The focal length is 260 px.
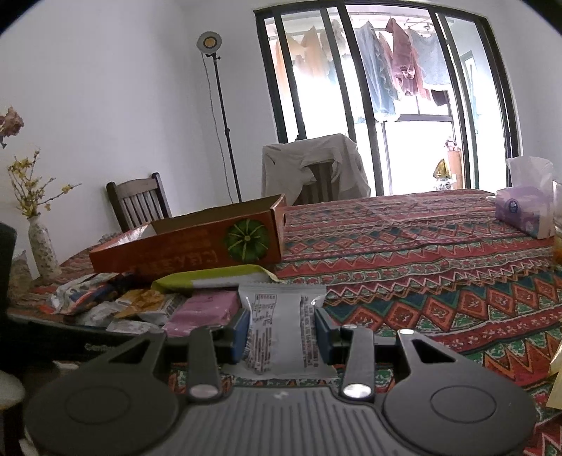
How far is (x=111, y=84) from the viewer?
0.871m

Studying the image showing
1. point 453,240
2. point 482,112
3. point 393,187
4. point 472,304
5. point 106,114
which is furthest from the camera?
point 393,187

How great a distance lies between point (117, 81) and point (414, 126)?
355.4cm

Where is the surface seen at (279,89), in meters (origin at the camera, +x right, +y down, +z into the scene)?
(-0.019, -1.351, 1.854)

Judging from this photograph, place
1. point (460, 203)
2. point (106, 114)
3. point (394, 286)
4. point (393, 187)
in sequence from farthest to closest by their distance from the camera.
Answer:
point (393, 187) → point (106, 114) → point (460, 203) → point (394, 286)

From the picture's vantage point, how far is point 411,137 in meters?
3.073

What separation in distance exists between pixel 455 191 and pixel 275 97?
67.02 inches

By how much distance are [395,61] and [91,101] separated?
274.7cm

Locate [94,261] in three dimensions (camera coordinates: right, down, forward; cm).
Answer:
(-31.9, 1.4, 36.2)

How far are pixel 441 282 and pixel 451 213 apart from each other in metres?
0.298

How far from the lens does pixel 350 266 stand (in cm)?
32.0

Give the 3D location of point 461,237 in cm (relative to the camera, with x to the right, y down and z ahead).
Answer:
(27.4, -2.4, 33.1)

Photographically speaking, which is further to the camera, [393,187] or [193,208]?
[393,187]

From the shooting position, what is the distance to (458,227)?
370mm

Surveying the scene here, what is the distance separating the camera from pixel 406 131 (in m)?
3.045

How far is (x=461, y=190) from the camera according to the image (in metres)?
0.643

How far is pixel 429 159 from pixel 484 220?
3541mm

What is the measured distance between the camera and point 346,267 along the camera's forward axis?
1.046 ft

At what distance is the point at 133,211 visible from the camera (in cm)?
104.7

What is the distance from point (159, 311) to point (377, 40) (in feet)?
9.942

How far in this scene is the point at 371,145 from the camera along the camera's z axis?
190.8cm

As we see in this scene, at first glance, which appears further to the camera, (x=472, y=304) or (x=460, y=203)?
(x=460, y=203)

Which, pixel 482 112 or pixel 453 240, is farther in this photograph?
pixel 482 112
